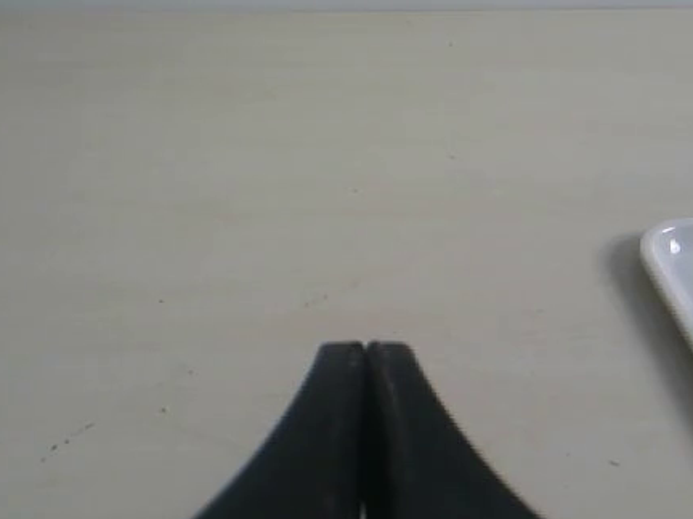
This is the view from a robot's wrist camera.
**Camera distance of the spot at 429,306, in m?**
0.378 m

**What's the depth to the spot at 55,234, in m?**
0.423 m

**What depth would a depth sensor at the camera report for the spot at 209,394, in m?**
0.339 m

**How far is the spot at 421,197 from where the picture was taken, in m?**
0.447 m

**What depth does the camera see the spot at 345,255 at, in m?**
0.409 m

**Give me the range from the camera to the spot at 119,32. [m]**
0.620 m

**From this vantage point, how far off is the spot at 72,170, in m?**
0.469 m

